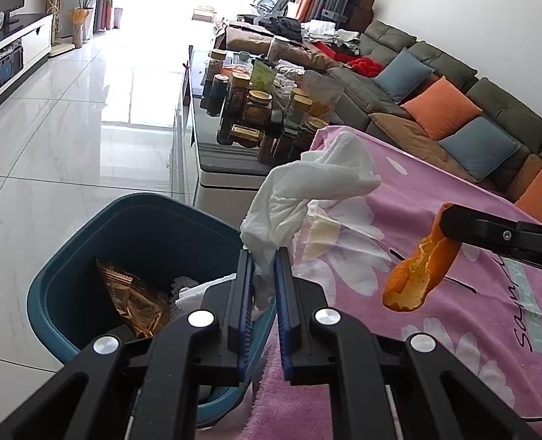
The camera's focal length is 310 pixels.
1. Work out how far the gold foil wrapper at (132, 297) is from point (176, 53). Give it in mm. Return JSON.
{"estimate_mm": 2926}
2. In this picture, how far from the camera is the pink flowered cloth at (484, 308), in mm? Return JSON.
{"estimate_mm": 256}
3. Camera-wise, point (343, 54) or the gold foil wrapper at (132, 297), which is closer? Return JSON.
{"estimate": "gold foil wrapper at (132, 297)"}
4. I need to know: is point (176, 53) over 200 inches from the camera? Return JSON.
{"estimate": false}
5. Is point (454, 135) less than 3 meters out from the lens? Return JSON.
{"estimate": true}
